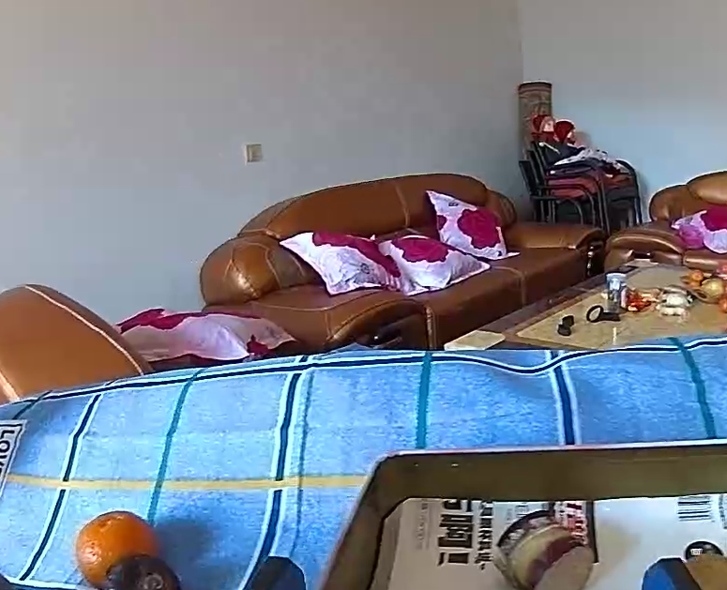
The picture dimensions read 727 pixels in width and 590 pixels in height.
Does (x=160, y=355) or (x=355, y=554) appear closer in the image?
(x=355, y=554)

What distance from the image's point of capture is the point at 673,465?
0.747 feet

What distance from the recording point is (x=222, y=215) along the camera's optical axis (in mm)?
2691

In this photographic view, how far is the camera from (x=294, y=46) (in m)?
2.892

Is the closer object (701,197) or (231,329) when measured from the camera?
(231,329)

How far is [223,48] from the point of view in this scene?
2.613 metres

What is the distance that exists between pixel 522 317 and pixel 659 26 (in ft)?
10.685

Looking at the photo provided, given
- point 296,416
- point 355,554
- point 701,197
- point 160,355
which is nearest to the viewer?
point 355,554

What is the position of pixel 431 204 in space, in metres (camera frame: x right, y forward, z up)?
(0.363, 3.195, 0.513)

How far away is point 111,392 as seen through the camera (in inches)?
14.99

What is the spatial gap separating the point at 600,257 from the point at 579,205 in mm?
557

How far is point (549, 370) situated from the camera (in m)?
0.323

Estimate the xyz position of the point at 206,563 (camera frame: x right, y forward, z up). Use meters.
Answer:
(-0.086, 0.267, -0.133)

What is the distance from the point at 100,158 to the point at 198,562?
7.739ft

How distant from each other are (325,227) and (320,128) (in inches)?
26.13

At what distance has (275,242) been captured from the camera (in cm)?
252.6

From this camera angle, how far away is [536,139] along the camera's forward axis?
3.985 m

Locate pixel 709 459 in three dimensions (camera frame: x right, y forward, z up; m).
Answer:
(0.158, 0.222, -0.071)

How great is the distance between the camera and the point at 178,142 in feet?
8.207

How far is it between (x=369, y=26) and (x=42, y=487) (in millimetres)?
3398

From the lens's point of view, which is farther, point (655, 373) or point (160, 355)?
point (160, 355)

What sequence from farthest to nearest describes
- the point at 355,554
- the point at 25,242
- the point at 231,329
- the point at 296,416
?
1. the point at 25,242
2. the point at 231,329
3. the point at 296,416
4. the point at 355,554

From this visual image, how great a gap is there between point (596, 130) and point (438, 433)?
4334 mm
